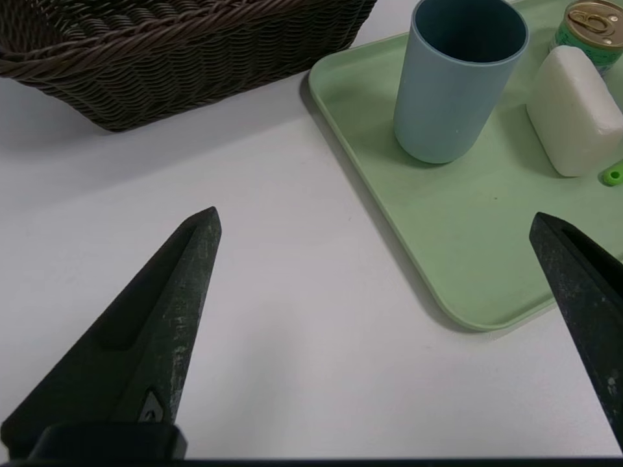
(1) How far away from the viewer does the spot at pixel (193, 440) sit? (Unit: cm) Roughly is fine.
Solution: 24 centimeters
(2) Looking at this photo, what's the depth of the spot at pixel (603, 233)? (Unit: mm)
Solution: 293 millimeters
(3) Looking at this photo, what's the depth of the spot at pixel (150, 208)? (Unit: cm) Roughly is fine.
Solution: 31 centimeters
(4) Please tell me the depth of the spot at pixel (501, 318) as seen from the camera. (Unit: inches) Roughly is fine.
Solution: 10 inches
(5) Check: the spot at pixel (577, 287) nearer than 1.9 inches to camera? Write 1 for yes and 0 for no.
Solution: 0
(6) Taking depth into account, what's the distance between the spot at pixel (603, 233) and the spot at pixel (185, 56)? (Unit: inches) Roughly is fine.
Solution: 13 inches
